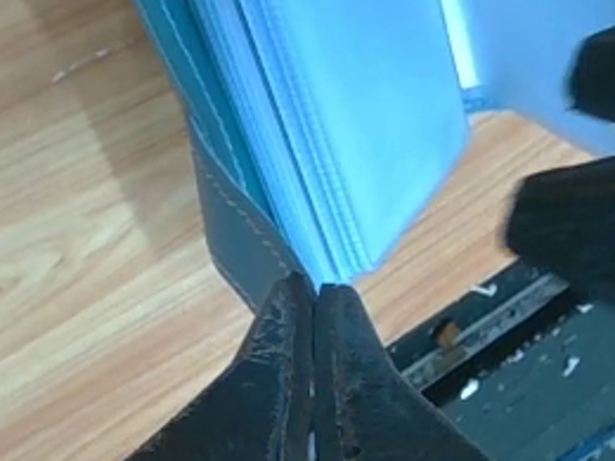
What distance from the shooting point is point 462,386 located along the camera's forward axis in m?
0.320

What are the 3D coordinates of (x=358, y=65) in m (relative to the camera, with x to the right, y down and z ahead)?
(0.010, -0.032, 0.197)

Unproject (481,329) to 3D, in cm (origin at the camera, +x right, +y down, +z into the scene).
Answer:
(5.3, 3.0, 31.4)

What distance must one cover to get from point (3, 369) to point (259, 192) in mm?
79

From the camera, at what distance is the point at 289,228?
200mm

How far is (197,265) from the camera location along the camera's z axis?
24.5 cm

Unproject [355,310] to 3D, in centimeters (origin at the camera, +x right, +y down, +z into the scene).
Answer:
(0.6, 1.0, 12.9)

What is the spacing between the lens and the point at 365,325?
0.124 meters

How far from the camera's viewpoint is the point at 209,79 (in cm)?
17.8

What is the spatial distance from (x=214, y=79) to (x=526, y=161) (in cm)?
13.4

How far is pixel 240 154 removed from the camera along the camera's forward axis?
0.189 meters

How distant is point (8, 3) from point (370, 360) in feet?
0.400

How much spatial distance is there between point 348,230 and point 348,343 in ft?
0.300

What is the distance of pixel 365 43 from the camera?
0.197 metres

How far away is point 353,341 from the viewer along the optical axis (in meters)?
0.117

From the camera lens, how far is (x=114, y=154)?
0.222 meters
